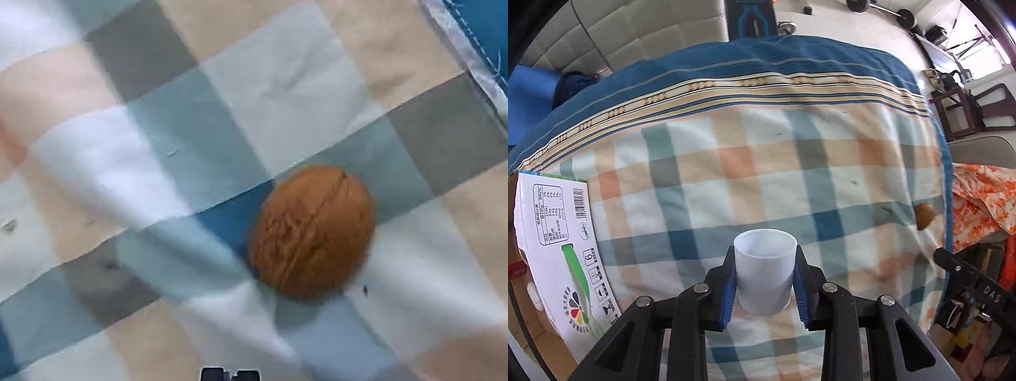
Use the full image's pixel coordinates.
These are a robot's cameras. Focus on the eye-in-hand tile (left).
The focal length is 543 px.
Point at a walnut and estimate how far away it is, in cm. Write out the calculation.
Pixel: (312, 231)
Edges: (272, 289), (354, 176)
Span in pixels = sqrt((354 - 272)^2 + (289 - 176)^2) = 140 px
Real span ≈ 4.1 cm
Depth = focal length * real span / span in pixels = 543 * 4.1 / 140 = 15.9 cm
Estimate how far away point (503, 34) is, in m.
0.135
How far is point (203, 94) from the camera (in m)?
0.165
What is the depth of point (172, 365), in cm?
18.2
